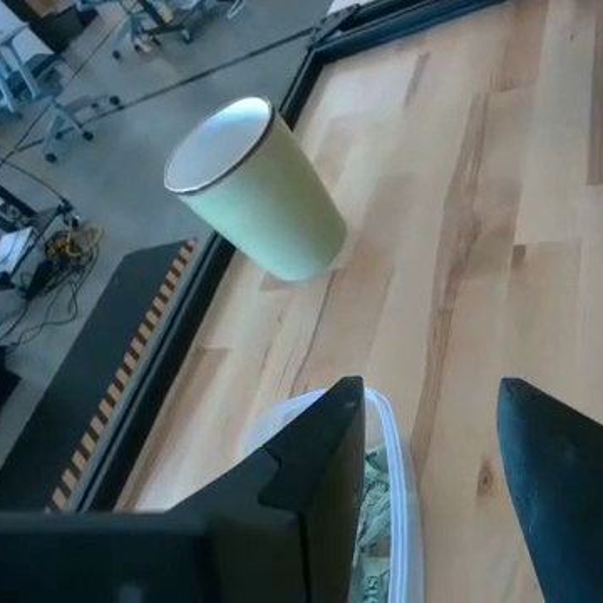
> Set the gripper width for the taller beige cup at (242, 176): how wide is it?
It's about 81 mm across.
